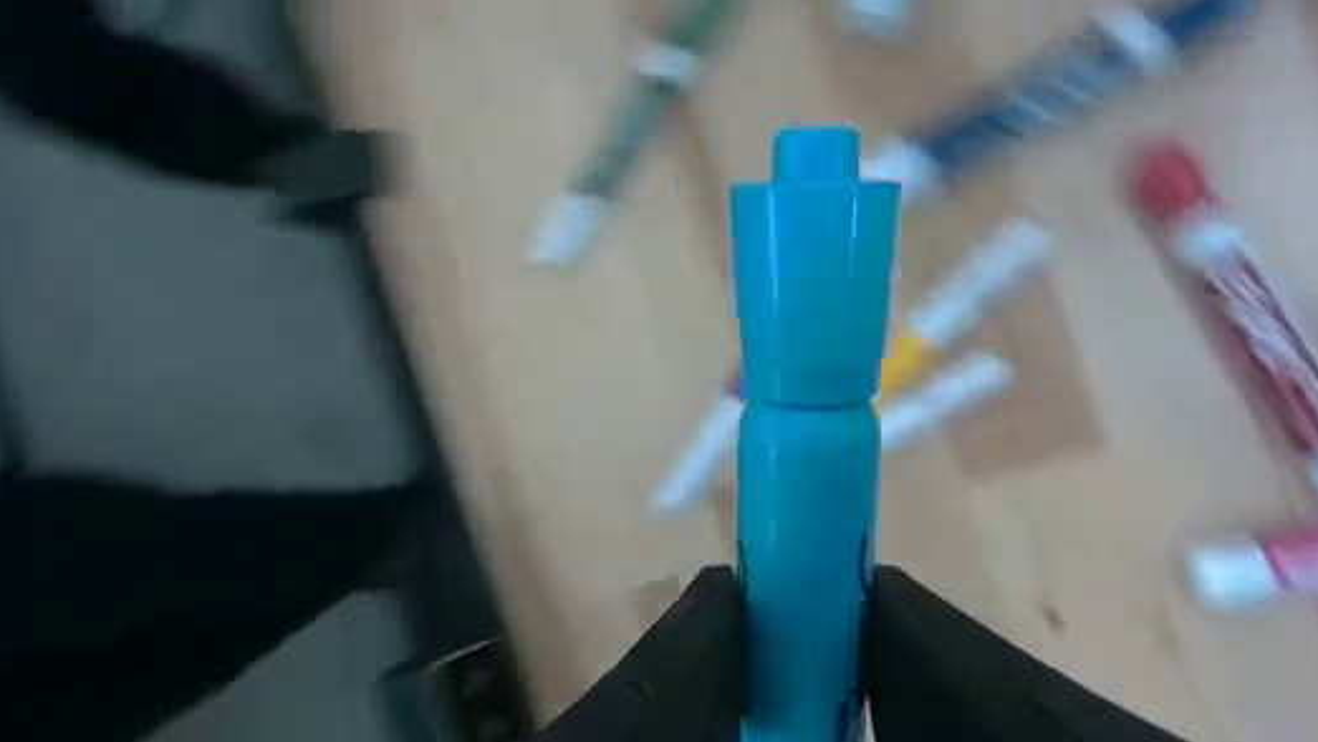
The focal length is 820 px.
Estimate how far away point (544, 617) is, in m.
0.319
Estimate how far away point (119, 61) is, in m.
0.356
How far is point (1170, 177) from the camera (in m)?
0.235
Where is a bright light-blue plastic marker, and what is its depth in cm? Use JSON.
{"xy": [816, 218], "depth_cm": 8.4}
